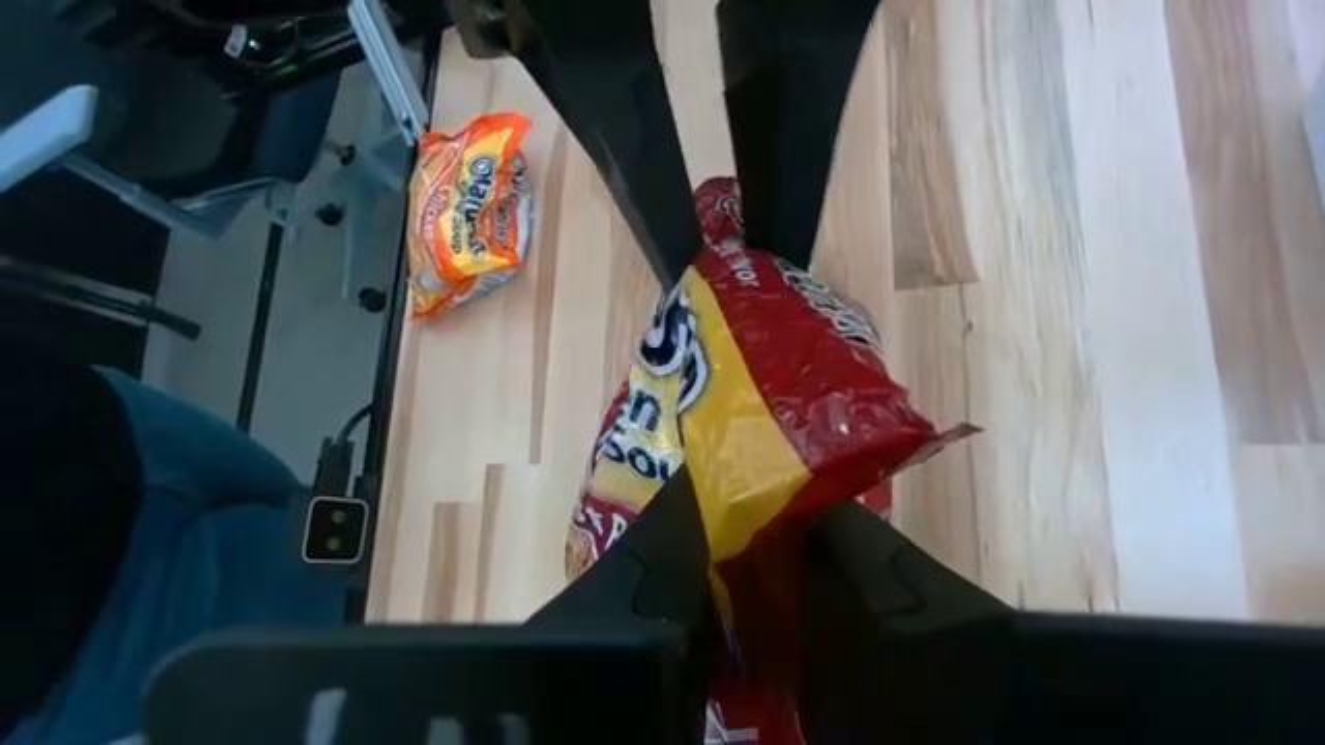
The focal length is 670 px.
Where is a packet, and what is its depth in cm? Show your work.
Position in the image: (470, 199)
Opposite edges: (469, 125), (469, 299)
Apparent span = 299 - 125 = 174 px
Real span ≈ 12.3 cm
Distance = focal length * real span / apparent span = 670 * 12.3 / 174 = 47.4 cm
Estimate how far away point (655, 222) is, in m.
0.120
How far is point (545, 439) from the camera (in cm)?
43.3
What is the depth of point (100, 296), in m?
2.066
